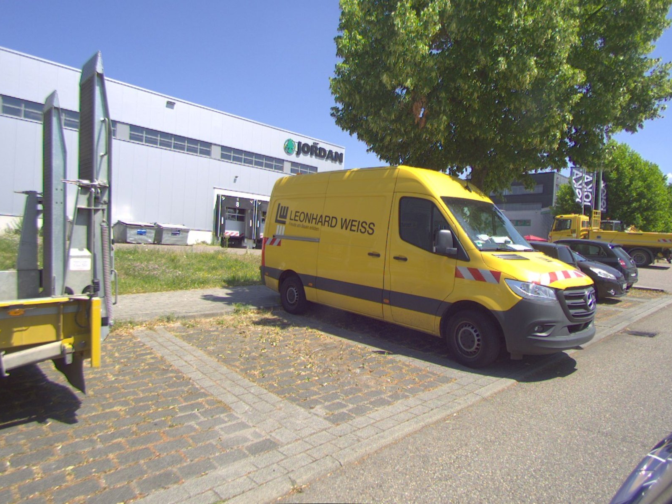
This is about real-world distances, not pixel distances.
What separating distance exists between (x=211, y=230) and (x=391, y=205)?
102ft

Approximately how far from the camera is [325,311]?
7.98 m

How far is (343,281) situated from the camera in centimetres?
673

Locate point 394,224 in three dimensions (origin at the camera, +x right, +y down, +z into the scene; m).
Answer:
(0.85, -0.38, 6.08)

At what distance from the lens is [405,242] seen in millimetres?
5919

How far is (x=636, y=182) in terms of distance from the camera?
126 feet

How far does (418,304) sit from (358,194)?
79.0 inches

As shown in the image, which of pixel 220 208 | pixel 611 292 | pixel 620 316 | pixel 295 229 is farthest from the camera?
pixel 220 208

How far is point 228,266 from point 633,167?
40851 mm

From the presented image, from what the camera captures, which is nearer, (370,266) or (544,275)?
(544,275)

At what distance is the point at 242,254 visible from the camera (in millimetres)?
15214

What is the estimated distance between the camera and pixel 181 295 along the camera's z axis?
8.36 metres

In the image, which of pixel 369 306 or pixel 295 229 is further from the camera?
pixel 295 229

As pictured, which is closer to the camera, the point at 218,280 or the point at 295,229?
the point at 295,229

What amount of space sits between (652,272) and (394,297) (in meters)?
18.4

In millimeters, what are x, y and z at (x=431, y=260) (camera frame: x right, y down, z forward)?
(1274, 104, 5597)

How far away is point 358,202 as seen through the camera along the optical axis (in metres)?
6.67

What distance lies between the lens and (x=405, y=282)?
19.4 feet

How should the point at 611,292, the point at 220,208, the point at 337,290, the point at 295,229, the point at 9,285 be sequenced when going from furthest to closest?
the point at 220,208, the point at 611,292, the point at 295,229, the point at 337,290, the point at 9,285

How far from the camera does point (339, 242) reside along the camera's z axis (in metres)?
6.92

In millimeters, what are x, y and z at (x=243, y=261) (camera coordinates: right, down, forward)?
(-2997, 297, 13392)

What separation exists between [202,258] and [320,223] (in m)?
7.28

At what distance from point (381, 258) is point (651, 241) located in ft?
75.4
